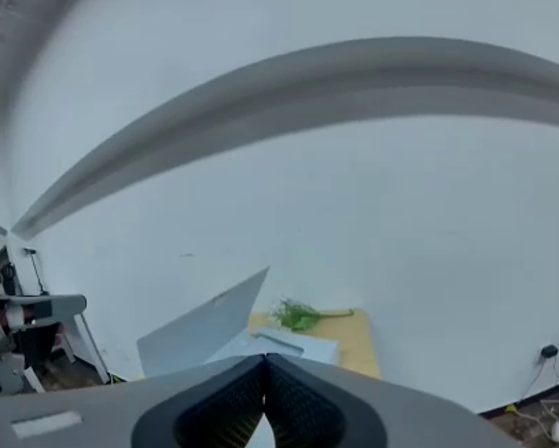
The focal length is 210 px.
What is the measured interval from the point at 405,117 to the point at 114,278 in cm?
141.5

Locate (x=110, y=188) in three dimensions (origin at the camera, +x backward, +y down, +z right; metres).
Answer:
(-0.834, -0.194, -0.802)

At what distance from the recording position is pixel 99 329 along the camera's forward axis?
1026 millimetres

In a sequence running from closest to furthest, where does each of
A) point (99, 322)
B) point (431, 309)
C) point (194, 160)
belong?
1. point (431, 309)
2. point (194, 160)
3. point (99, 322)

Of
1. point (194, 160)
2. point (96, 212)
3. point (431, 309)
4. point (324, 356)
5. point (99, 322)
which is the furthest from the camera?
point (99, 322)

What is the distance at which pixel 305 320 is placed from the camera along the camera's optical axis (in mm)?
553

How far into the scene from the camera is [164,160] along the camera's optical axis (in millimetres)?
740

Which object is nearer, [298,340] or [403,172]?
[298,340]

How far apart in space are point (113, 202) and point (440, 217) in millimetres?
1299

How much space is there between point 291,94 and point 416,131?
1.256 ft

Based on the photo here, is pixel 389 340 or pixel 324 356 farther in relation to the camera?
pixel 389 340

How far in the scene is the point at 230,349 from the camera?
0.426 metres

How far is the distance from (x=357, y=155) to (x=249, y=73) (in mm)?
372

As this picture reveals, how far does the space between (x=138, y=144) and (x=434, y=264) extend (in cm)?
116.8

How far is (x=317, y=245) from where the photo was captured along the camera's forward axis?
24.83 inches

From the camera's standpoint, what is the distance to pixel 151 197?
77.3 cm

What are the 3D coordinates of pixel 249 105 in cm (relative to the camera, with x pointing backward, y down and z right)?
(-64.1, -38.8, -9.4)

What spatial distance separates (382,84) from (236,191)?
55.9 centimetres

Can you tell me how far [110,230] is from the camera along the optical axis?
86.4 cm

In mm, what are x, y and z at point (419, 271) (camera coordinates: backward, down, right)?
(-560, 132, 429)

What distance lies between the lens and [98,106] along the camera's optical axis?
23.92 inches

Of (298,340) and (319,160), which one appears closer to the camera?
(298,340)

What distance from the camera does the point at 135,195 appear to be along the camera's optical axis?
796 millimetres
